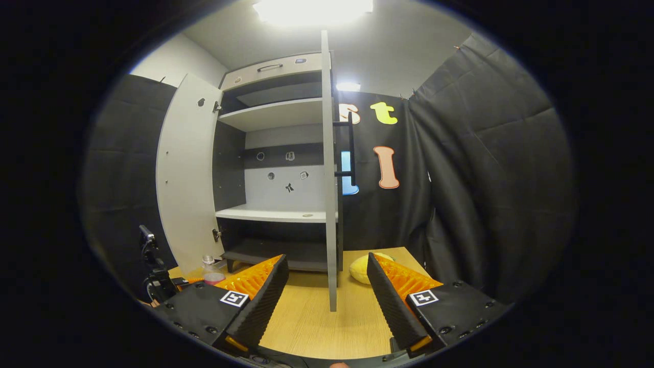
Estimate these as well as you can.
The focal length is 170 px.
[request] How far is the bottle near column 210, row 266 from me, looking through this camera? Answer in a sentence.
[reply] The image puts the bottle near column 210, row 266 at a depth of 14.0 inches.
[request] Please report the distance between the lens and the point at column 377, row 117. Answer in a sentence.
[reply] Looking through the camera, the point at column 377, row 117 is about 42.6 inches away.
[request] Does the point at column 269, row 247 sit beyond the 20 inches mark from the camera?
[reply] yes
[request] What's the depth of the point at column 289, row 243 in this frame? Answer in a sentence.
[reply] The distance from the camera to the point at column 289, row 243 is 30.0 inches.
[request] which one closer to camera, the point at column 400, row 197 or the point at column 277, row 165? Answer in a sentence.
[reply] Of the point at column 400, row 197 and the point at column 277, row 165, nearest the camera position is the point at column 277, row 165.
[request] How far from the camera would you say the point at column 259, row 202 is? Answer in a sentence.
[reply] From where the picture was taken, the point at column 259, row 202 is about 30.3 inches away.
[request] what is distance of the point at column 277, row 248 to the camera
Answer in a sentence.
[reply] The image puts the point at column 277, row 248 at a depth of 27.6 inches.
